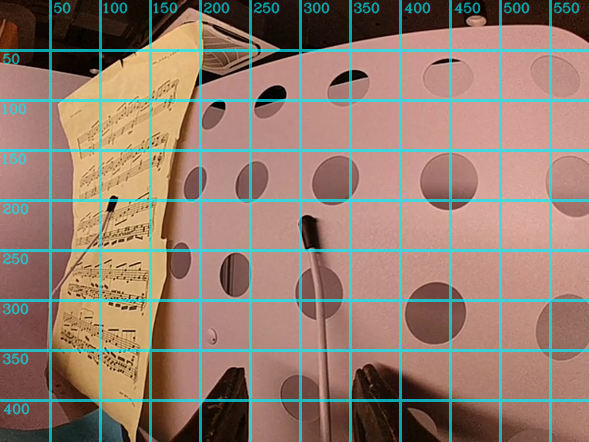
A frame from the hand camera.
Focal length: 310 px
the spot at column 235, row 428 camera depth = 7.9 centimetres
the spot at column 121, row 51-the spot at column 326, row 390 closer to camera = The spot at column 326, row 390
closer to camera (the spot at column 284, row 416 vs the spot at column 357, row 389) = The spot at column 357, row 389
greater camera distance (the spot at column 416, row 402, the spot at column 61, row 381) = The spot at column 61, row 381
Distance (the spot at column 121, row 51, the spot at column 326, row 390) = 357.1 centimetres
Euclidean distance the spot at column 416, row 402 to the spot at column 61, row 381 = 30.2 centimetres
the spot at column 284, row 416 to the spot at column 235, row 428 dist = 3.8 centimetres
